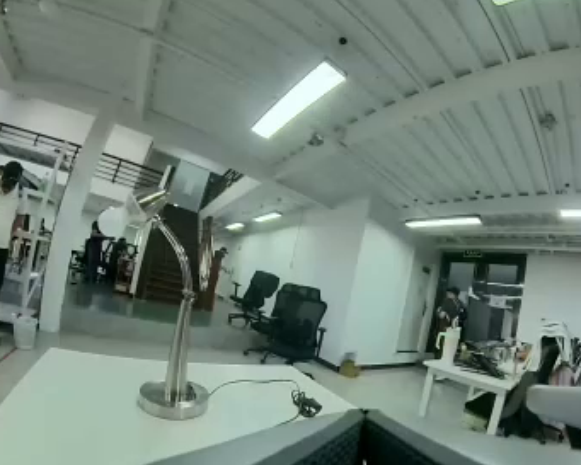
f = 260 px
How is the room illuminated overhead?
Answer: The room is illuminated by bright rectangular light fixtures on the ceiling.
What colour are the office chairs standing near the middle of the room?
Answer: The office chairs near the middle of the room are black.
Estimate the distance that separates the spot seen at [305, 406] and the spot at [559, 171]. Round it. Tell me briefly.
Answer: Estimated: 11 feet.
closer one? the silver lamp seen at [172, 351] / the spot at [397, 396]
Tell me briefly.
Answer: I'd say the silver lamp seen at [172, 351].
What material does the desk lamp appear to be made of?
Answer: The desk lamp appears to be made of shiny, polished metal.
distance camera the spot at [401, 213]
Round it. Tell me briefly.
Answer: The camera is 14 feet from the spot at [401, 213].
